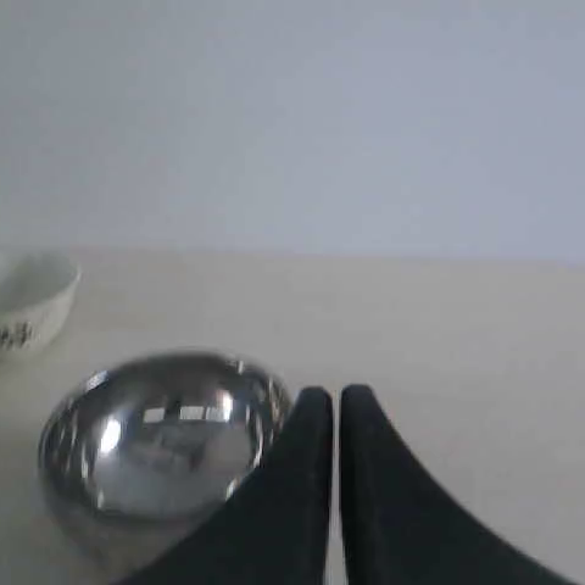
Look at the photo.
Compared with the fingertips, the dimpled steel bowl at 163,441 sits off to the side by 4 inches left.
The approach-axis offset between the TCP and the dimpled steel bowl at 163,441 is 8 inches.
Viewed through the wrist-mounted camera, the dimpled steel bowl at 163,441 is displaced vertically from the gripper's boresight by 6 inches down.
